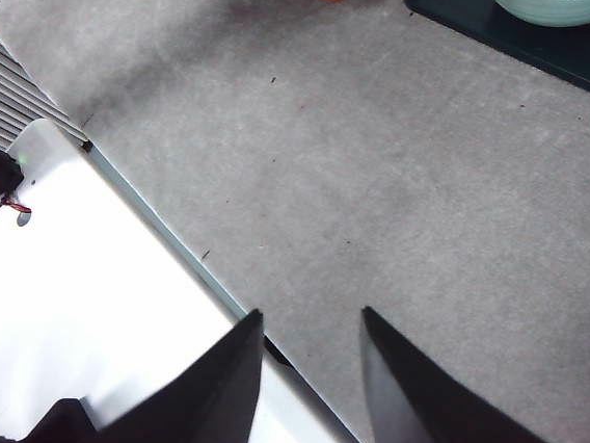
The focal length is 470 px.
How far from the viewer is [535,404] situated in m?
0.247

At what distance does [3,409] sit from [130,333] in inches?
5.39

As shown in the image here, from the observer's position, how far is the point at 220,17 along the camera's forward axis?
45.1 centimetres

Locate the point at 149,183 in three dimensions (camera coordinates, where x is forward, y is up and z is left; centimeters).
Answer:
(41.9, 3.4, 12.9)

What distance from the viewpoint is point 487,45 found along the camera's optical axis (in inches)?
12.74

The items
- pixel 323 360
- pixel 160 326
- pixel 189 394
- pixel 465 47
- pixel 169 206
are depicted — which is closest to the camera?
pixel 189 394

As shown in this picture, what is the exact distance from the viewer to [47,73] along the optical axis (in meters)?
0.542

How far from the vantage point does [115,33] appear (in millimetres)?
513

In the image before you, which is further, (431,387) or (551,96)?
(551,96)

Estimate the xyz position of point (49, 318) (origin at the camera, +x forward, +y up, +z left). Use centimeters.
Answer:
(41.4, -8.4, 21.1)

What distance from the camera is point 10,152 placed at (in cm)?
52.1

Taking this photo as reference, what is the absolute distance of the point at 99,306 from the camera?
39.5 centimetres

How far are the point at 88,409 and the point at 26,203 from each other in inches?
8.94

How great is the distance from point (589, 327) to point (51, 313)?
1.325ft

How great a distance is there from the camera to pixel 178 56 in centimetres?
45.8

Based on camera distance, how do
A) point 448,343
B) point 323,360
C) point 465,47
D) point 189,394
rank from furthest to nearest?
point 465,47 → point 323,360 → point 448,343 → point 189,394

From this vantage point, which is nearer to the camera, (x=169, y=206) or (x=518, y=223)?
(x=518, y=223)

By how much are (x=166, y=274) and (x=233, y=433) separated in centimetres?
29.8

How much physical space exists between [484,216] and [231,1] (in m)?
0.321

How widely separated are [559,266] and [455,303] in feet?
0.199

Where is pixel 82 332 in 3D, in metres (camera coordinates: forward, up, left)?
(0.393, -0.091, 0.174)

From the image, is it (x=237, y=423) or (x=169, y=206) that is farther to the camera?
(x=169, y=206)

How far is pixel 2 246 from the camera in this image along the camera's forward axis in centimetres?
47.3
